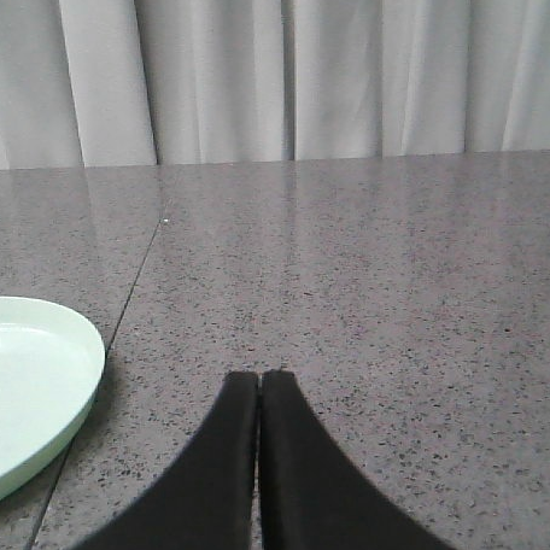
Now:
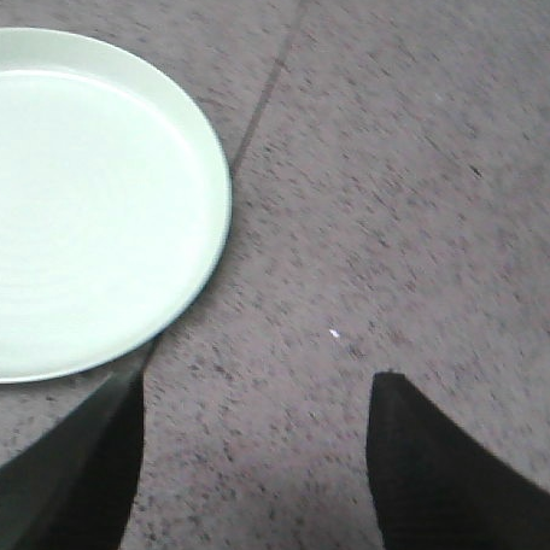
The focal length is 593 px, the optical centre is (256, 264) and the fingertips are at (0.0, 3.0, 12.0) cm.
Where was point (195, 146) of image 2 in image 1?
[79, 343]
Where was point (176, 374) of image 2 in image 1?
[84, 490]
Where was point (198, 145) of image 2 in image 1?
[81, 341]
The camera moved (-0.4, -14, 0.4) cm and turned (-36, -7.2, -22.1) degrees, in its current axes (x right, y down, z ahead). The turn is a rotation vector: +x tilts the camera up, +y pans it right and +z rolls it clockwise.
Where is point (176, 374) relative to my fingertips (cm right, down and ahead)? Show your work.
In image 1: (84, 490)
Lens distortion: small
Without the rotation = (84, 490) rotated by (36, 7.2, 22.1) degrees = (166, 46)
Shift in y = 46 − 374 = -328 px
Pixels from centre = 46 − 264 = -218 px
Depth = (focal length × move down − pixels from centre × move ahead) / shift = (593 × (-14) − (-218) × 0.4) / (-328) = (-8302 − (-87.2)) / (-328) = -8214.8 / (-328) = 25.0 cm
Right of the camera = (x − centre x) × depth / focal length = (176 − 256) × 25.0 / 593 = -3.4 cm
Down from the camera = (y − centre y) × depth / focal length = (374 − 264) × 25.0 / 593 = 4.6 cm
From the fingertips = (right, down, depth) − fingertips = (-3.4, 4.6, 25.0) − (0.0, 3.0, 12.0) = (-3.4, 1.6, 13.0) cm
Is that point where the fingertips would close? no
